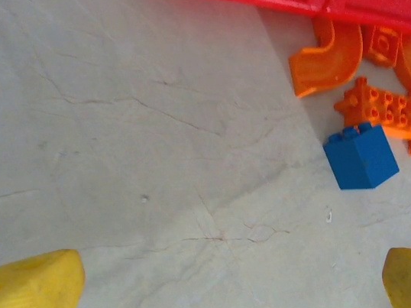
The separation between the fingertips and the stray blue lego located at (362, 157) measures 0.147 m.
The distance separating the orange legos located at (391, 113) from the fingertips is 0.203 m.
